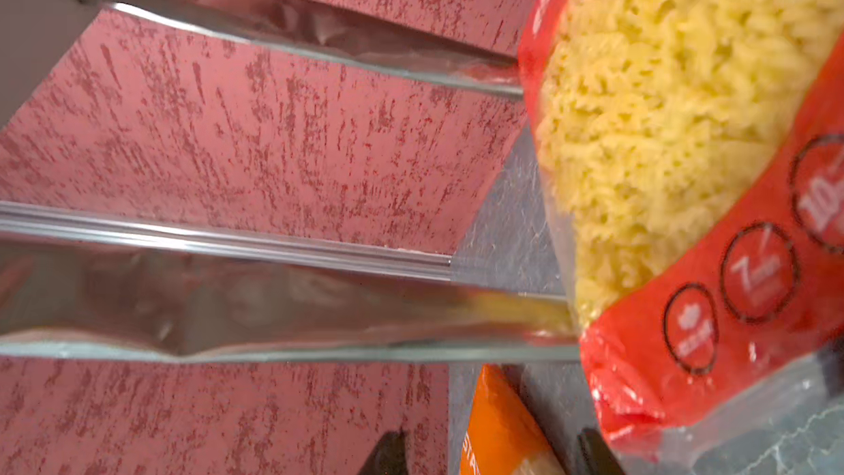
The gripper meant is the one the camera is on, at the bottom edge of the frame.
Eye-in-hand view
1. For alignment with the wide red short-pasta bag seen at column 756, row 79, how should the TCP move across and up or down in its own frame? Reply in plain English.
To line the gripper up with the wide red short-pasta bag seen at column 756, row 79 in its own frame, it should move 6.9 centimetres right and 6.0 centimetres up.
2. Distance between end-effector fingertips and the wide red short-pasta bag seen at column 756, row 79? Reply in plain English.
Measured from the fingertips, the wide red short-pasta bag is 10.4 centimetres away.
